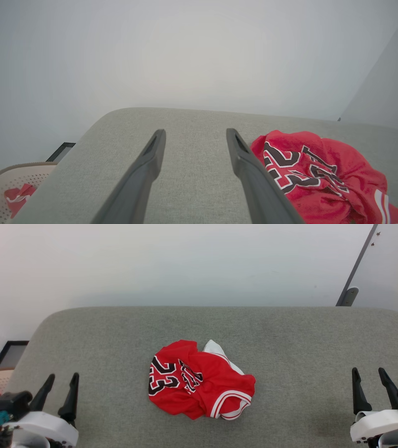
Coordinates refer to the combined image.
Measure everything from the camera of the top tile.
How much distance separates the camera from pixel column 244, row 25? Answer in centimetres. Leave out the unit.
49.5
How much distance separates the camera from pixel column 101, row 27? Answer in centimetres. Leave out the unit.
48.0
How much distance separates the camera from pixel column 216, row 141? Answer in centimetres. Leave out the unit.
34.8
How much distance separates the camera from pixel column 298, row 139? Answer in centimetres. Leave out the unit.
25.4
